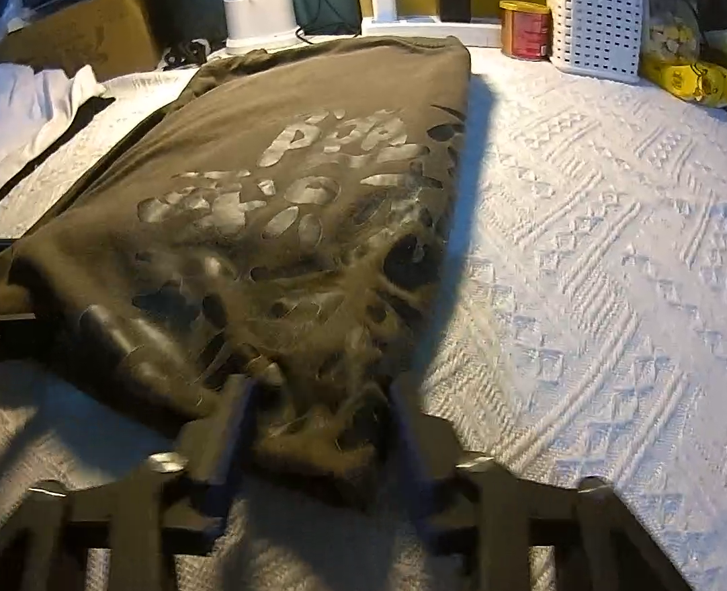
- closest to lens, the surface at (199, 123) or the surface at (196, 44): the surface at (199, 123)
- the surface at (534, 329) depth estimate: 14 cm
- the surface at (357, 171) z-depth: 18 cm
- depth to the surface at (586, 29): 30 cm
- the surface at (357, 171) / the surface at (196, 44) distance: 42 cm
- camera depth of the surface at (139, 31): 39 cm
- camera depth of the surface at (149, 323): 13 cm
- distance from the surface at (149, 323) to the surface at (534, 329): 13 cm
